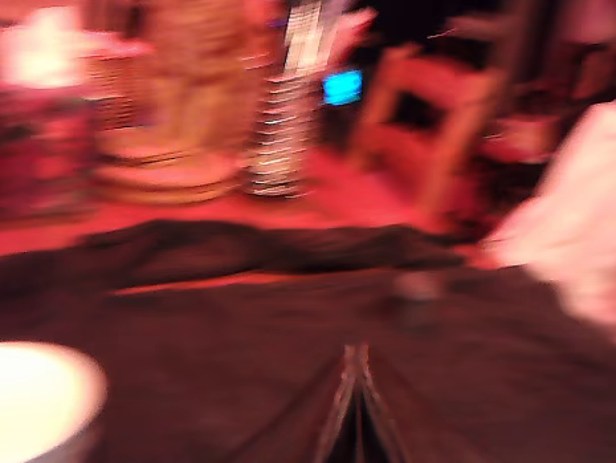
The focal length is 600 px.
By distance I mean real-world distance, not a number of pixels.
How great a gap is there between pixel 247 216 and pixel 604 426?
42.1cm

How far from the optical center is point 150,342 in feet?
1.396

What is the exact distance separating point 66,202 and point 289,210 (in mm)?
241

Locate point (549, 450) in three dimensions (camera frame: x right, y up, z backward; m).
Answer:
(0.146, -0.133, -0.359)

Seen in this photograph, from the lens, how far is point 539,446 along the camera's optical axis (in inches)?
14.22

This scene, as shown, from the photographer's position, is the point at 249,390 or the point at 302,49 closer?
the point at 249,390

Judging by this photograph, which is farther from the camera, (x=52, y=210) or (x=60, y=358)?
(x=52, y=210)

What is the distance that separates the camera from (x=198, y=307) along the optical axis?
473 millimetres

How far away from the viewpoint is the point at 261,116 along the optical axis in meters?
0.717

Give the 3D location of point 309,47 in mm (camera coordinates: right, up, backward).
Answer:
(2, 217, -706)

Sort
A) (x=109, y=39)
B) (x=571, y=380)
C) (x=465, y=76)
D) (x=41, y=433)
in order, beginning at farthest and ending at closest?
(x=465, y=76) → (x=109, y=39) → (x=571, y=380) → (x=41, y=433)

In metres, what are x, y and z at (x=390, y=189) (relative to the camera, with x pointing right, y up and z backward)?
(0.114, 0.059, -0.823)

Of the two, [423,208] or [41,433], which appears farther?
[423,208]

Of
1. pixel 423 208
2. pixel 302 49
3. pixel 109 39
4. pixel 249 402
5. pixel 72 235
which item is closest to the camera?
pixel 249 402

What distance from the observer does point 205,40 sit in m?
0.789

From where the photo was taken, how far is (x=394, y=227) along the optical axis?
2.018ft

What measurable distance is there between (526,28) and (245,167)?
8.100ft

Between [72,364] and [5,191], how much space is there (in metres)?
0.359

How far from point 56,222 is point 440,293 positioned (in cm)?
38.0

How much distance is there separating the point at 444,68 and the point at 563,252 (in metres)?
0.396

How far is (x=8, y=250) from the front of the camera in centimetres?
54.4

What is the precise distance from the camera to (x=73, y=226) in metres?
0.603

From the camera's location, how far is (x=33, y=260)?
17.93 inches
